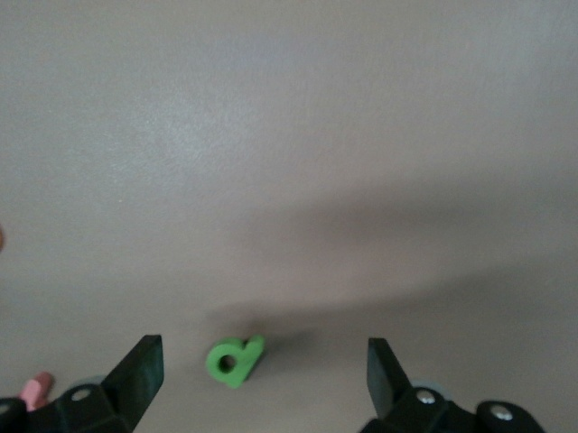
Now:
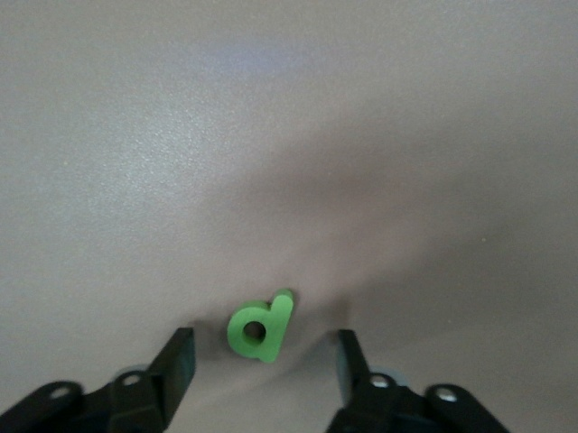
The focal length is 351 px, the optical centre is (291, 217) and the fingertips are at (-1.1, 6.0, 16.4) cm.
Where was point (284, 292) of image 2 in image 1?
[257, 338]
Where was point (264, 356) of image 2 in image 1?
[231, 382]
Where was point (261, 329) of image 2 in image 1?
[234, 362]
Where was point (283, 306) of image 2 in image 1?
[254, 349]
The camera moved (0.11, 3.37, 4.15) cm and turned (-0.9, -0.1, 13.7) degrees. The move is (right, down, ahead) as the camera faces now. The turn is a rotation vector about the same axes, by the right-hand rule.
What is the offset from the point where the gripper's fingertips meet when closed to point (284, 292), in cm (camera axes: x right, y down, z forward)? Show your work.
Same point in image 1: (257, 338)
Lens distortion: small
With the camera's turn undone = (257, 338) rotated by (0.9, 0.1, -13.7) degrees = (287, 336)
Parallax in y = 336 - 292 = 44 px
Pixels from centre = 336 - 217 = 119 px
Depth = (focal length × move down - pixels from centre × move ahead) / parallax = (351 × 3.37 - 119 × 4.15) / 44 = (1182.87 - 493.85) / 44 = 689.02 / 44 = 15.7 cm
Right of the camera = (x - centre x) × depth / focal length = (284 - 291) × 15.7 / 351 = -0.3 cm
Down from the camera = (y - centre y) × depth / focal length = (292 - 217) × 15.7 / 351 = 3.4 cm
From the fingertips = (right, down, depth) - fingertips = (-0.3, 3.4, 15.7) - (-1.1, 6.0, 16.4) = (0.8, -2.6, -0.7) cm
Would closing now pinch that exact spot? no
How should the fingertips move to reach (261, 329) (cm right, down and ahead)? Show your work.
Same point in image 1: (234, 362)
Lens distortion: small
With the camera's turn undone = (234, 362) rotated by (0.9, 0.1, -13.7) degrees = (270, 365)
Parallax in y = 365 - 329 = 36 px
Pixels from centre = 365 - 217 = 148 px
Depth = (focal length × move down - pixels from centre × move ahead) / parallax = (351 × 3.37 - 148 × 4.15) / 36 = (1182.87 - 614.2) / 36 = 568.67 / 36 = 15.8 cm
Right of the camera = (x - centre x) × depth / focal length = (261 - 291) × 15.8 / 351 = -1.4 cm
Down from the camera = (y - centre y) × depth / focal length = (329 - 217) × 15.8 / 351 = 5.0 cm
From the fingertips = (right, down, depth) - fingertips = (-1.4, 5.0, 15.8) - (-1.1, 6.0, 16.4) = (-0.3, -1.0, -0.6) cm
Would closing now pinch that exact spot? maybe
